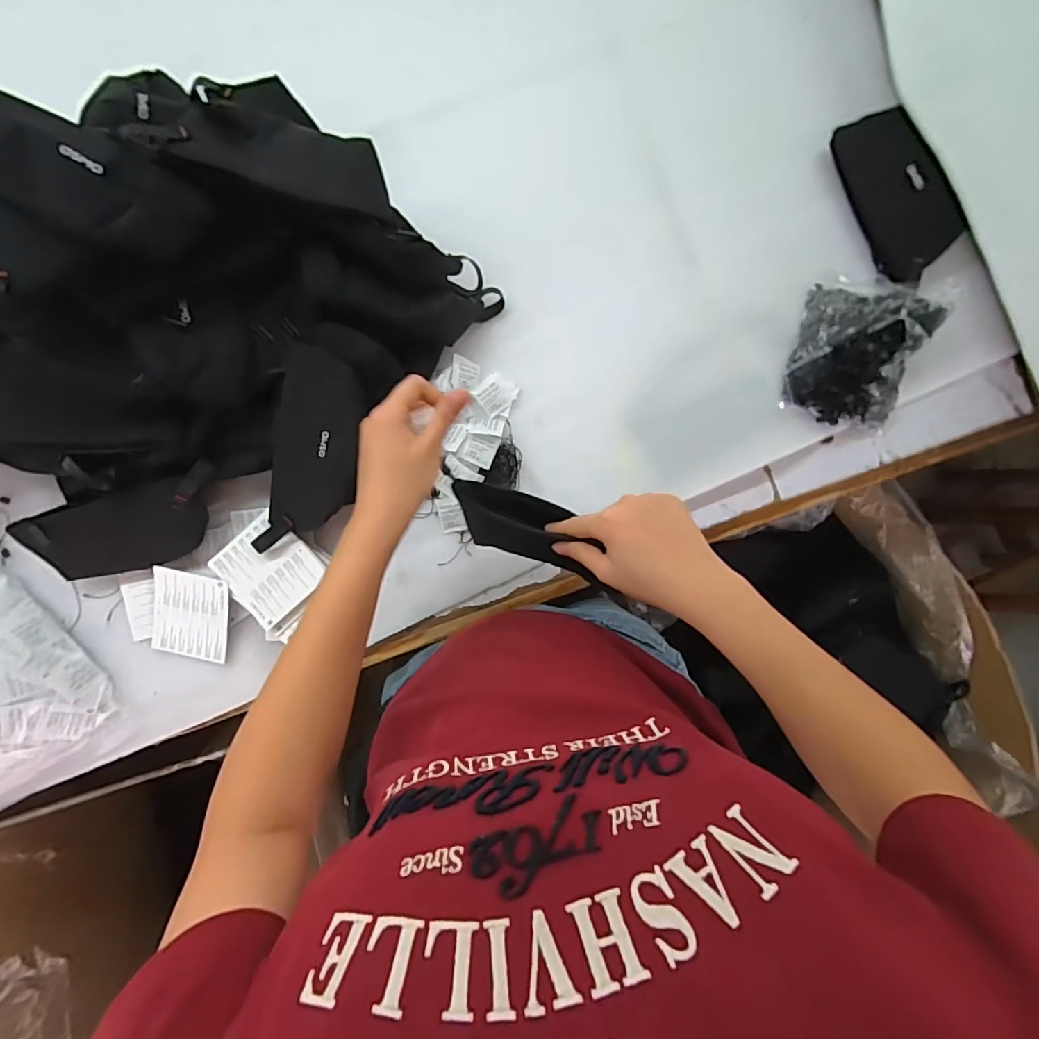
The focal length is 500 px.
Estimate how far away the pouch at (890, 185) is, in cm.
57.2
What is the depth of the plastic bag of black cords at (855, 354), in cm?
56.7
